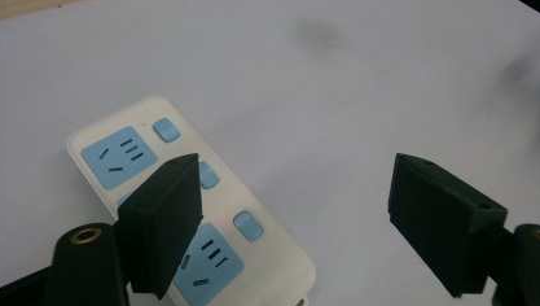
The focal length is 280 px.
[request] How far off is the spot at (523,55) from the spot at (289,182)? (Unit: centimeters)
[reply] approximately 39.8 cm
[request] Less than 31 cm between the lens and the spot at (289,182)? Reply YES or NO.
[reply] YES
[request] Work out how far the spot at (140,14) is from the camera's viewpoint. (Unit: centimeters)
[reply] approximately 28.1 cm
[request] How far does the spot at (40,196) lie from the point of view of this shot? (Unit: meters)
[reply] approximately 0.184 m
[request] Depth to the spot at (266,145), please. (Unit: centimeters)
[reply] approximately 23.5 cm
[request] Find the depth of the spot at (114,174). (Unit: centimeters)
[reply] approximately 16.8 cm
